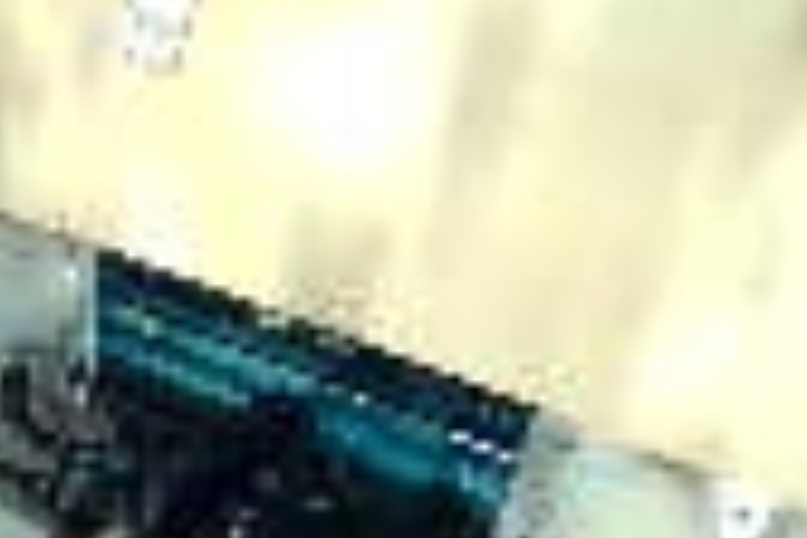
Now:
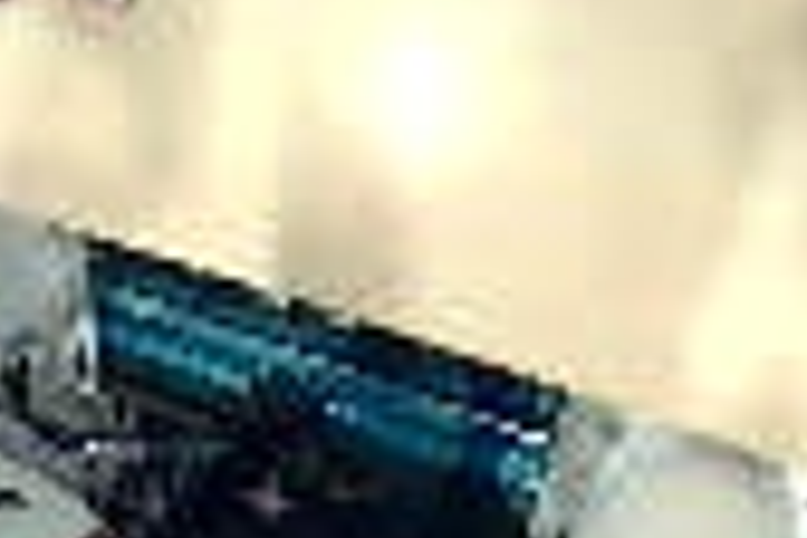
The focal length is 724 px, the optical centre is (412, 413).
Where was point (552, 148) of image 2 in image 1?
[539, 211]
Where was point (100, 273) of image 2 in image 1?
[109, 291]
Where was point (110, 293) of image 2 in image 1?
[117, 310]
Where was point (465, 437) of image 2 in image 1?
[440, 455]
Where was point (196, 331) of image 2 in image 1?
[199, 351]
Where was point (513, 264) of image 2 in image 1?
[500, 303]
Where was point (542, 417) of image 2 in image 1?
[507, 438]
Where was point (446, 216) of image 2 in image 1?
[446, 260]
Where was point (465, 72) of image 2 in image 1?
[473, 144]
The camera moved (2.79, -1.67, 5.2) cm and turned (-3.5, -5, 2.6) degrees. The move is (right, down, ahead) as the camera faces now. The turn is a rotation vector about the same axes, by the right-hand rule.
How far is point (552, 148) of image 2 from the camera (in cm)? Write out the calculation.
Match in image 1: (539, 211)
Lens distortion: too large to triangulate
Depth: about 24.6 cm
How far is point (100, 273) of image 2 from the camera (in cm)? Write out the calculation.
Match in image 1: (109, 291)
Lens distortion: too large to triangulate
Depth: about 44.9 cm
